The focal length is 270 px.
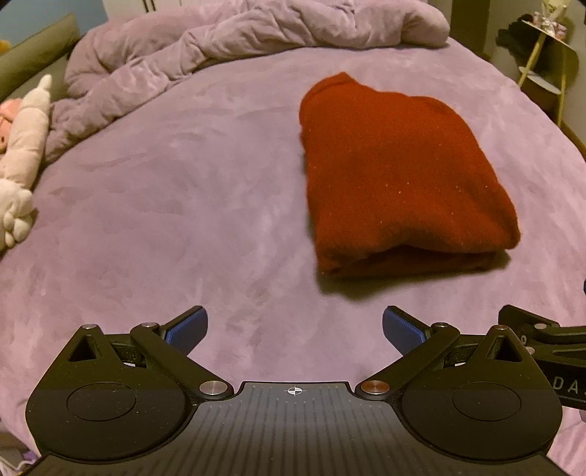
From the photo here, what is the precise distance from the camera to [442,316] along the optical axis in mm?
221

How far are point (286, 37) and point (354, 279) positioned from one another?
787mm

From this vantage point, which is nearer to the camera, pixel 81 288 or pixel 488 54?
pixel 81 288

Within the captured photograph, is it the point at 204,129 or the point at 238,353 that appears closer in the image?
the point at 238,353

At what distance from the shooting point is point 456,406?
0.047 metres

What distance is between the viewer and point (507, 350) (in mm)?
69

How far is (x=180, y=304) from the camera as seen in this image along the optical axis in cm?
26.4

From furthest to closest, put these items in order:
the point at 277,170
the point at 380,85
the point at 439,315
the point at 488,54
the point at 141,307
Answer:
1. the point at 488,54
2. the point at 380,85
3. the point at 277,170
4. the point at 141,307
5. the point at 439,315

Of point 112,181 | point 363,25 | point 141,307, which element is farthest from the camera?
point 363,25

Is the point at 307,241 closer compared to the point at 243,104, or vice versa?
the point at 307,241

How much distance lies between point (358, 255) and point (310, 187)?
0.282 feet

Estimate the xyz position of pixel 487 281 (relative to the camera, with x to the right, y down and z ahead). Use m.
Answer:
(0.200, 0.041, 0.231)

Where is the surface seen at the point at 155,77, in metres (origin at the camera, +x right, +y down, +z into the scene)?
(-0.416, -0.496, 0.638)

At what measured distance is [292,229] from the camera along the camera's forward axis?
30.2cm

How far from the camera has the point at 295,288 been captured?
258 millimetres

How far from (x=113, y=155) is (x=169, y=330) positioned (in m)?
0.560

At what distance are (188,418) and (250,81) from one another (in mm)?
690

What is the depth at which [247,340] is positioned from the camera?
233mm

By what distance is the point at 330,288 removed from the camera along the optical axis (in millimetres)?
253

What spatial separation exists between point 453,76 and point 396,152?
536 millimetres

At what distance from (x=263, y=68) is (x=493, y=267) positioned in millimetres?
697

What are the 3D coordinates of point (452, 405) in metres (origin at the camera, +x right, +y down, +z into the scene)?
(0.037, 0.038, 0.048)

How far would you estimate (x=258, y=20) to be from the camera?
628mm
